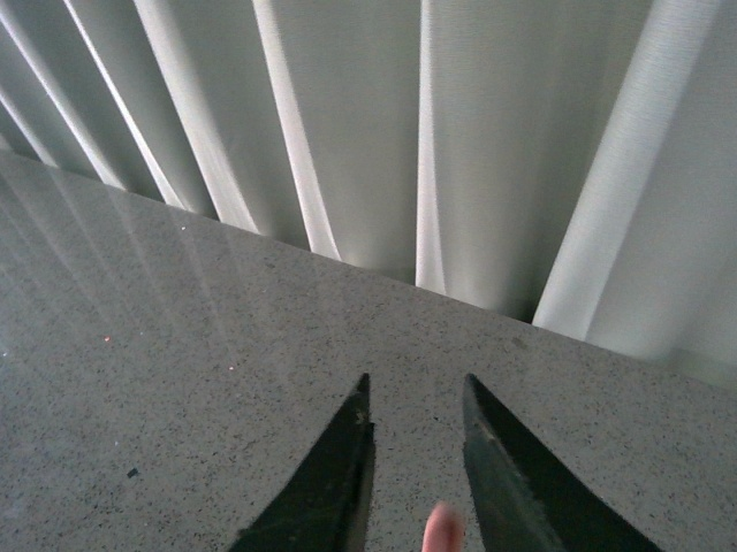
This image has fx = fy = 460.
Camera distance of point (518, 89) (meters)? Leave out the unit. 0.306
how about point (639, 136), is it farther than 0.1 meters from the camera yes
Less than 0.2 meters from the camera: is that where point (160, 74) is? no
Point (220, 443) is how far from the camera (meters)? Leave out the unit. 0.357
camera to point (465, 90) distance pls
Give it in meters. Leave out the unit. 0.301
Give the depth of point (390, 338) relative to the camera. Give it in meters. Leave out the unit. 0.420
